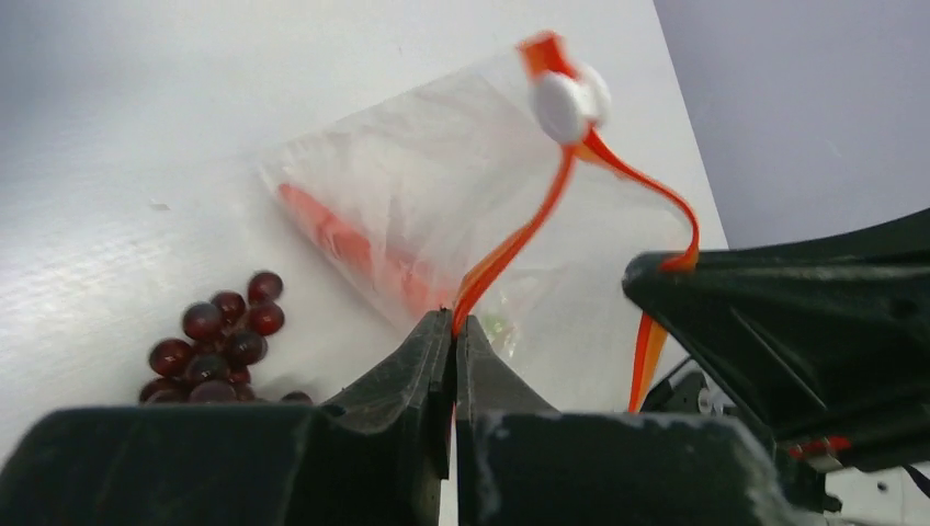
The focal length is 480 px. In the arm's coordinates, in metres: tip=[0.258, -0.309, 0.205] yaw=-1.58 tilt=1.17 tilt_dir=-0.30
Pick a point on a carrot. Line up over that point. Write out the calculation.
Carrot: at (329, 236)
Where the gripper would land: (300, 338)
Offset right in the picture ≈ 0.011 m
Offset up in the picture ≈ 0.068 m
Picture right, in the arm's axes = (cos(yaw), sin(yaw)) = (cos(-1.58), sin(-1.58)) = (-0.009, -1.000)
Picture up, in the arm's axes = (-sin(yaw), cos(yaw)) = (1.000, -0.009)
Move = offset right × picture right + offset up × picture up = 0.011 × (-0.009, -1.000) + 0.068 × (1.000, -0.009) = (0.068, -0.012) m
Target = tip + move = (0.258, -0.309) + (0.068, -0.012) = (0.326, -0.321) m
Length of the move = √(0.068² + (-0.012)²) = 0.069 m
Lined up to begin with (within 0.02 m)? 0.069 ≥ 0.02, so no
